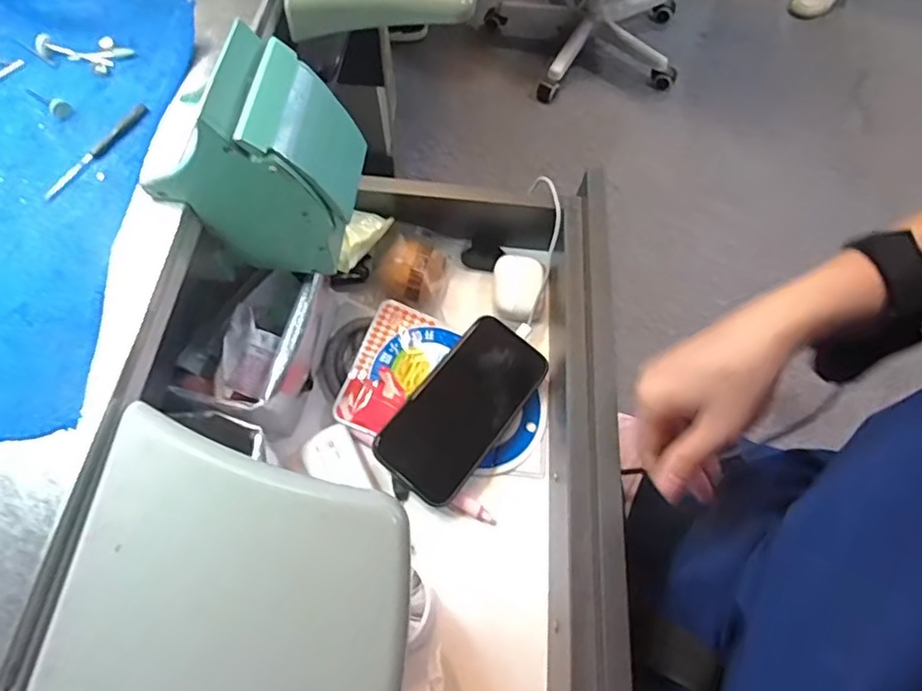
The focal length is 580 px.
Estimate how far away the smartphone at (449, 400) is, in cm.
45.4
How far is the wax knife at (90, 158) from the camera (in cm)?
35.3
